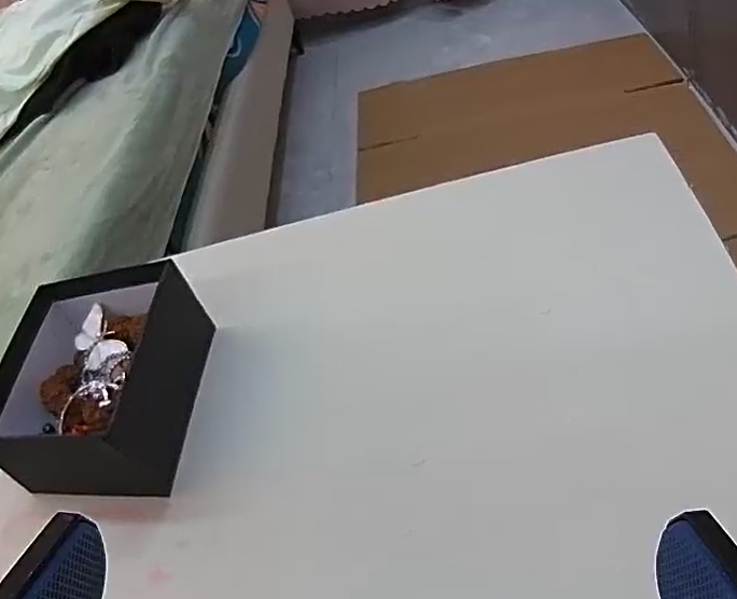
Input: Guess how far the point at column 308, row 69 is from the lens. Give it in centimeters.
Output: 166.4 cm
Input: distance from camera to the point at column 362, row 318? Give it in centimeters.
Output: 36.9 cm
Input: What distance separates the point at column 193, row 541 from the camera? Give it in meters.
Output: 0.301 m
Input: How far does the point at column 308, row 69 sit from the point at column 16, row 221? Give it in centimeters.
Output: 119.1 cm
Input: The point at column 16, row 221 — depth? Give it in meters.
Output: 0.612 m
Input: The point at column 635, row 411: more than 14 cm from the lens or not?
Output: yep
